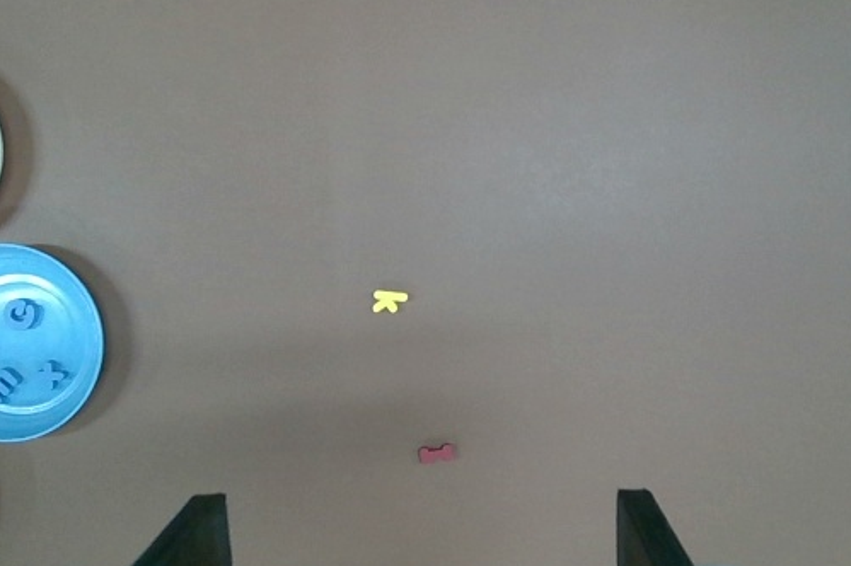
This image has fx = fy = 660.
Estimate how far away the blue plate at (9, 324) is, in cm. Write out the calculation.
Actual size: about 19.6 cm
Edge pixels: (10, 244), (10, 440)
Apparent size = 440 - 244 = 196 px
Distance from the camera = focal length * actual size / apparent size = 660 * 19.6 / 196 = 66.0 cm
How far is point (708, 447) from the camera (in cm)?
66.5
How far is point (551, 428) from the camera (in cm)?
66.8
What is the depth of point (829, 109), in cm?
64.9
